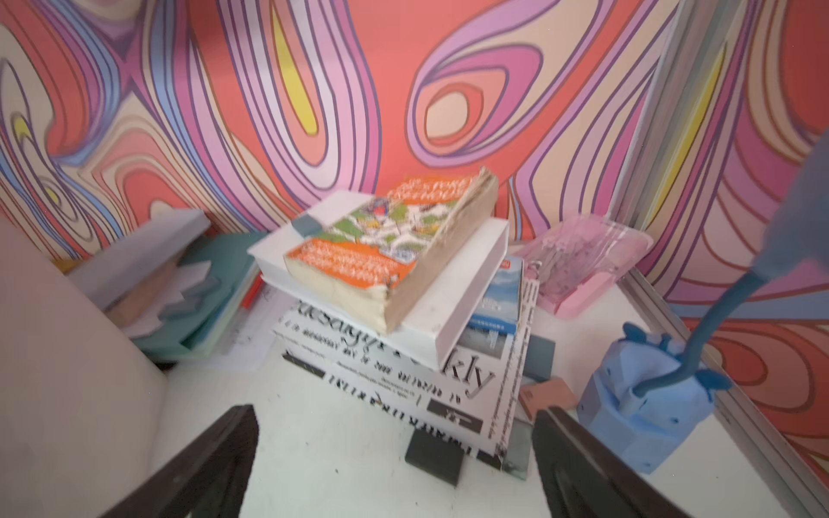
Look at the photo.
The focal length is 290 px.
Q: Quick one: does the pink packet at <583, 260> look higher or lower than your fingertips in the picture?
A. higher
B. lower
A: A. higher
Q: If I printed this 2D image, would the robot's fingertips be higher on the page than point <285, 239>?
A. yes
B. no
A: B. no
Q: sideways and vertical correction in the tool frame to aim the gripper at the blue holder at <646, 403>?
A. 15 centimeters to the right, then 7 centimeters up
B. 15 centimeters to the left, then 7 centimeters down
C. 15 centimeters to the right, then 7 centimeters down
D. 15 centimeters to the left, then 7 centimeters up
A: C. 15 centimeters to the right, then 7 centimeters down
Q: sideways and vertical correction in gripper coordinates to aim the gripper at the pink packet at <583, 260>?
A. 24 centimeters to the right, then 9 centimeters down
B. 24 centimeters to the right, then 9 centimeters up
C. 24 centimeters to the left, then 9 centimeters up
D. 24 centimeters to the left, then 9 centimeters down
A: A. 24 centimeters to the right, then 9 centimeters down
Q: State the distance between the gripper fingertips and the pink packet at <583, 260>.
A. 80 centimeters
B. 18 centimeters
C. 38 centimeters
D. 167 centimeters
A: C. 38 centimeters
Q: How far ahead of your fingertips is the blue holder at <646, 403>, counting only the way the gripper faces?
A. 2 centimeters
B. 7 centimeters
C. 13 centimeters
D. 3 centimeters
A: B. 7 centimeters
